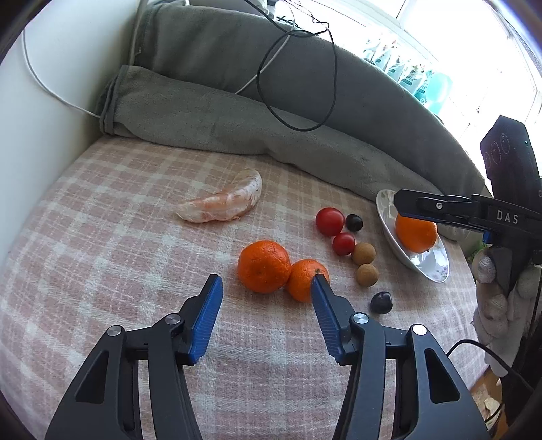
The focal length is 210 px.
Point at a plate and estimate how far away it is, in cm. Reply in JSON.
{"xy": [432, 263], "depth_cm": 25.7}
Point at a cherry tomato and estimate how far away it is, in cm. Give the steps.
Location: (330, 219)
Edge pixels: (326, 235), (332, 207)
Apparent span = √((332 − 326)² + (235 − 207)²) = 29 px
Physical span ≈ 3.2 cm
Distance from the camera = focal length × physical span / apparent span = 210 × 3.2 / 29 = 23.2 cm
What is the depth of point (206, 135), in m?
0.25
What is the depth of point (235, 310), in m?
0.15
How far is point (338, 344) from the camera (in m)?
0.06
